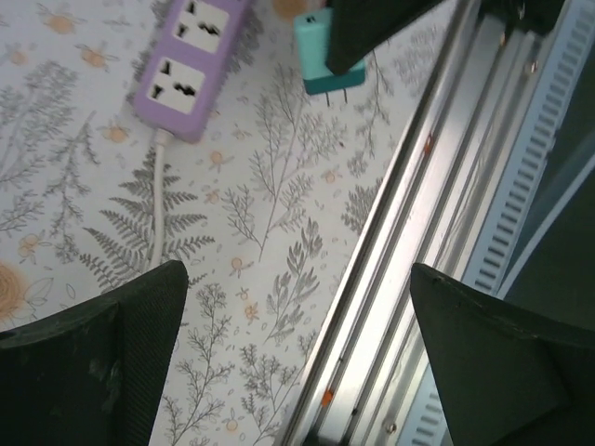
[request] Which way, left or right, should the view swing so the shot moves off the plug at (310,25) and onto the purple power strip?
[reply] Left
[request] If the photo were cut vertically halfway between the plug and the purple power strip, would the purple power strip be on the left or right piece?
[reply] Left
